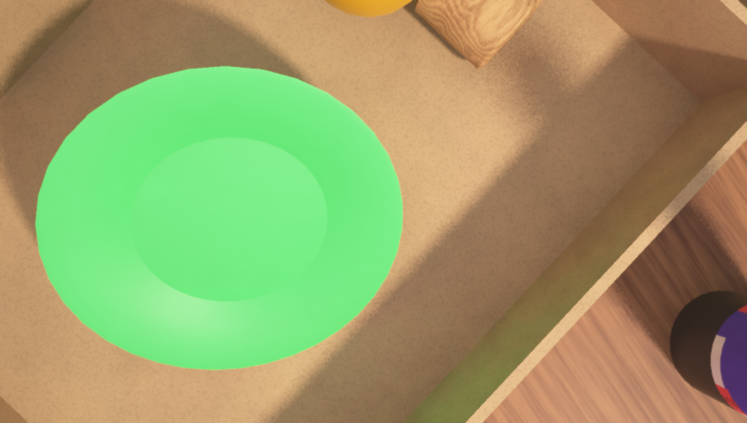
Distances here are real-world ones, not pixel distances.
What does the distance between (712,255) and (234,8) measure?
0.304 m

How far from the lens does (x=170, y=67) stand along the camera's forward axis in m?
0.325

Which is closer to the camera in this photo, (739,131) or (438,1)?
(739,131)

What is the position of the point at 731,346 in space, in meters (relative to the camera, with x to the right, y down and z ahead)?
(0.169, 0.064, 0.273)

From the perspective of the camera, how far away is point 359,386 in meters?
0.323

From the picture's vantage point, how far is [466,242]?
1.064 ft

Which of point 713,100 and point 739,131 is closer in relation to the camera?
point 739,131

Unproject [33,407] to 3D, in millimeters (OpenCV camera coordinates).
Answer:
(-190, 110, 323)

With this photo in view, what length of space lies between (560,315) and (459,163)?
106 mm

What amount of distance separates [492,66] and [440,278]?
0.123 m

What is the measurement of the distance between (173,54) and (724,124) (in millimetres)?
287

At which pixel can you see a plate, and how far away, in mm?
(219, 218), 284 mm

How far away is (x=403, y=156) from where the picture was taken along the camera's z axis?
325mm

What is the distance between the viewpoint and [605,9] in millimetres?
323

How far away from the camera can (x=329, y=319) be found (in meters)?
0.319

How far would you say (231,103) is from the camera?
9.76 inches

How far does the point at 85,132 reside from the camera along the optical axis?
0.771 feet
